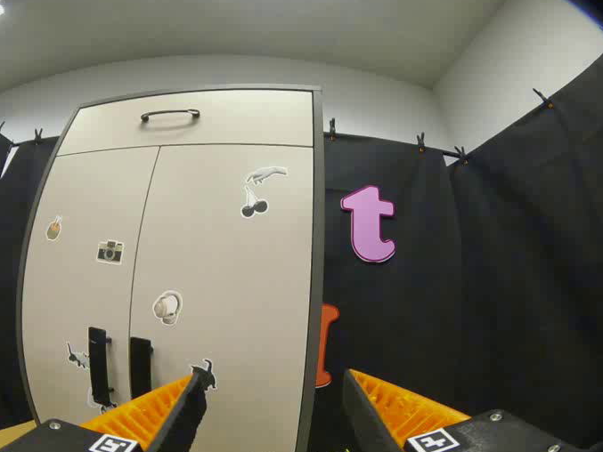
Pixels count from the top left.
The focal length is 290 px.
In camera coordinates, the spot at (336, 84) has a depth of 79.6 inches.
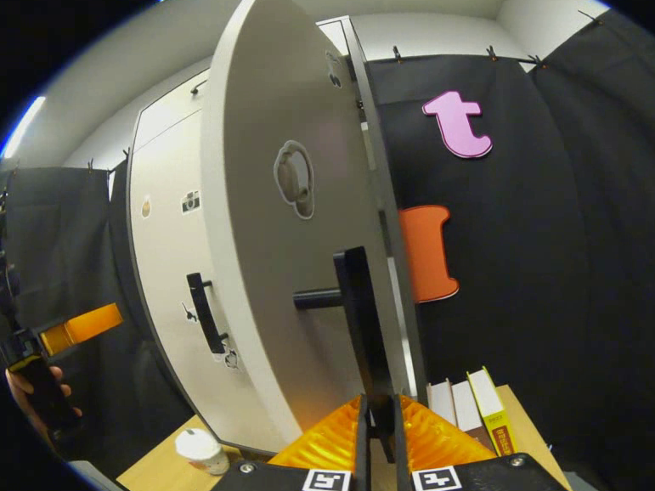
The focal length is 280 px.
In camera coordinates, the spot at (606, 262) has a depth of 19.2 inches.
